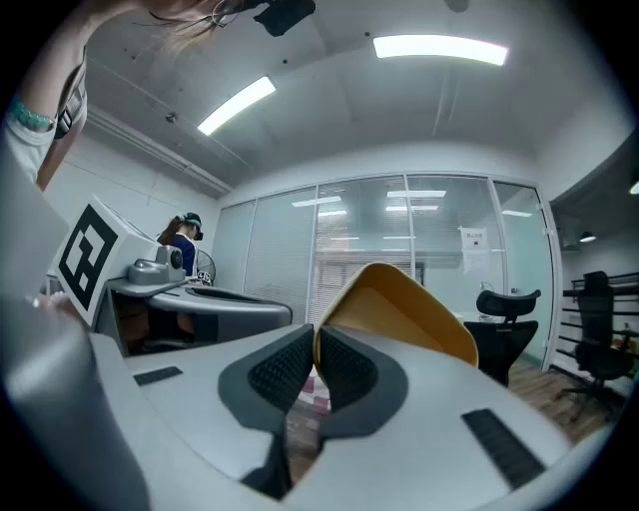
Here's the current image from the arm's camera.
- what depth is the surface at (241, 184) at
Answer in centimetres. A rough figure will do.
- About 260 centimetres from the camera.
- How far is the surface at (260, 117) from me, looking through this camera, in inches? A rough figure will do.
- 72 inches, roughly.
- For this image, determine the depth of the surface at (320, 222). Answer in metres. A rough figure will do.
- Approximately 1.78 metres.
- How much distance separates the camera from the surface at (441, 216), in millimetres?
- Maybe 1262 millimetres.
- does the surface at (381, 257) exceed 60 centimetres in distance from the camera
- yes
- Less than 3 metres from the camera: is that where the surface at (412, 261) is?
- yes
